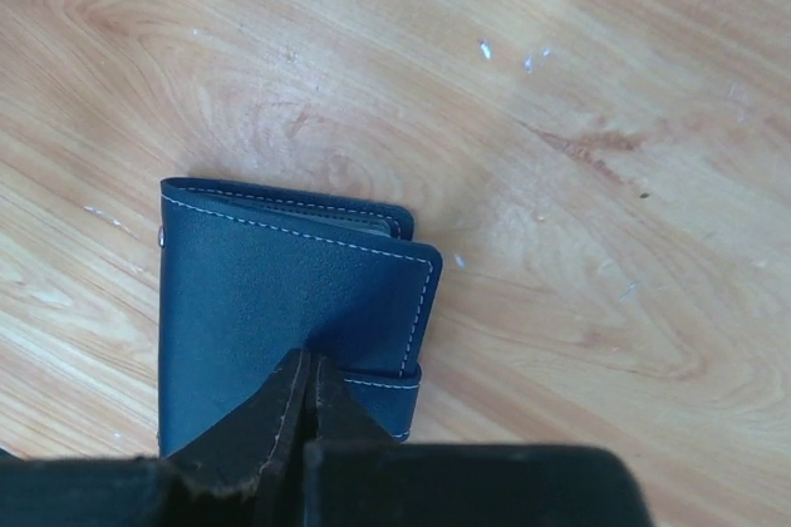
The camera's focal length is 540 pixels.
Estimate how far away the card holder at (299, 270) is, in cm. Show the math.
True span ~ 7.5 cm
Edge pixels: (161, 316), (427, 318)
Span in pixels = sqrt((427 - 161)**2 + (318 - 316)**2) = 266 px
Depth = focal length * true span / span in pixels = 540 * 7.5 / 266 = 15.2 cm
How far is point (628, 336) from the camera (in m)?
0.149
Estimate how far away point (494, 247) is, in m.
0.148
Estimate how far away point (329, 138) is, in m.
0.147
